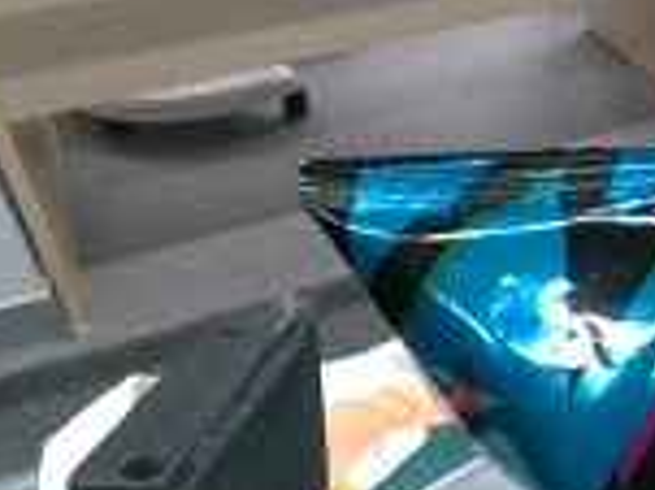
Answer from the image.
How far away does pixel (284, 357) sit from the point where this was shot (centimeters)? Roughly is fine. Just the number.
9

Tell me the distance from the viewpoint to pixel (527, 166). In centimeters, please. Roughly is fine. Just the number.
16

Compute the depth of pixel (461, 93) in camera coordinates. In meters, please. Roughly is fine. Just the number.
1.88

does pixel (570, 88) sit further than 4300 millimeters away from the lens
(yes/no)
no

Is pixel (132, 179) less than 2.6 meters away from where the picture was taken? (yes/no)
yes

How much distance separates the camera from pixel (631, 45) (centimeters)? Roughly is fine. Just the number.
188

